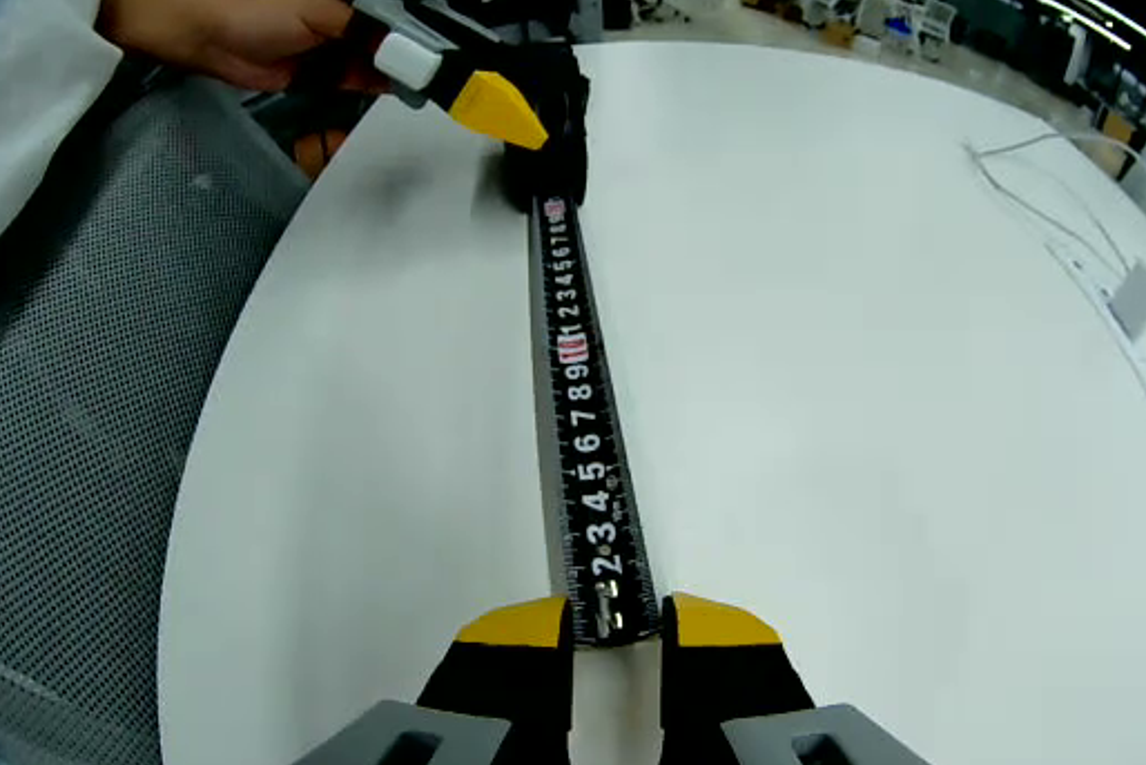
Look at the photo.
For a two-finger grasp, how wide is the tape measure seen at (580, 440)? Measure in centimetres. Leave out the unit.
2.7
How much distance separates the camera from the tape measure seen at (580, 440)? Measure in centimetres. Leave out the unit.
15.7
